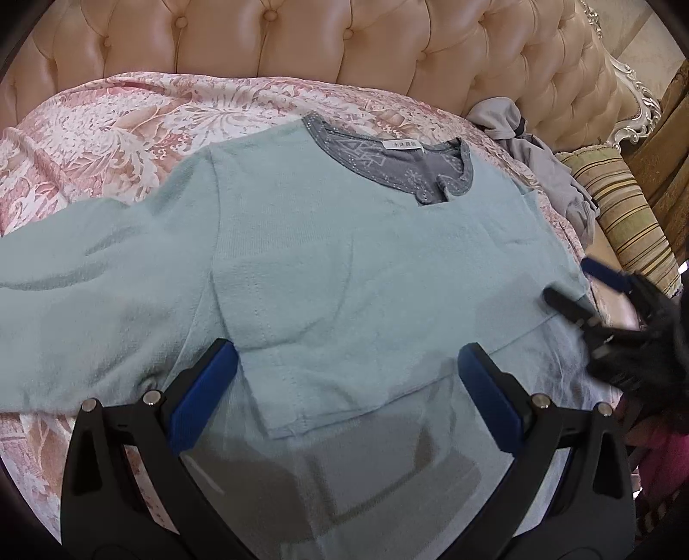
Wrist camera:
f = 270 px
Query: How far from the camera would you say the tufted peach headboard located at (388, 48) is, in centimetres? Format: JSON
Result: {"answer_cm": 32.6}
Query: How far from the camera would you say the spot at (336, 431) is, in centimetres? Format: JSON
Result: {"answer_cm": 9.5}
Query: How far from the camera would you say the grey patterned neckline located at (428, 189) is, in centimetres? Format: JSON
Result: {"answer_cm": 18.8}
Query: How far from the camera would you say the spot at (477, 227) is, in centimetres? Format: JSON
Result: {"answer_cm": 17.8}
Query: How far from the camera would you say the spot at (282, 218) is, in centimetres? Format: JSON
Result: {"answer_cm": 13.6}
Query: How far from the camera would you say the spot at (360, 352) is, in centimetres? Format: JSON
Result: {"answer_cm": 11.3}
